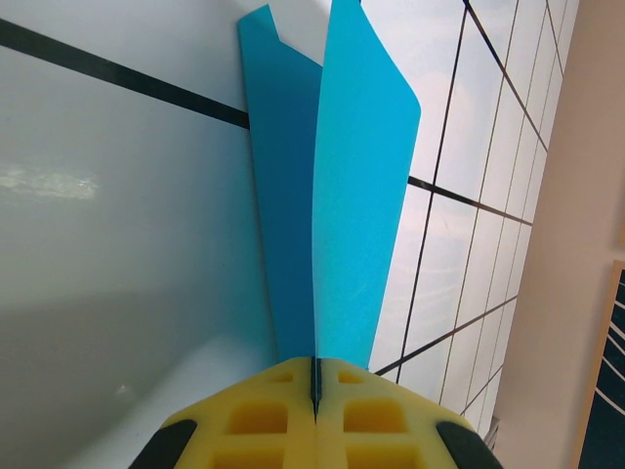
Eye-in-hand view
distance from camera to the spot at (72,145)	71 millimetres
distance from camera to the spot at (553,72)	447 millimetres
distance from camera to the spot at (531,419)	579 millimetres
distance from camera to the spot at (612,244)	520 millimetres
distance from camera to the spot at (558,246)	554 millimetres
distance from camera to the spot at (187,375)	102 millimetres
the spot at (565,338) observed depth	552 millimetres
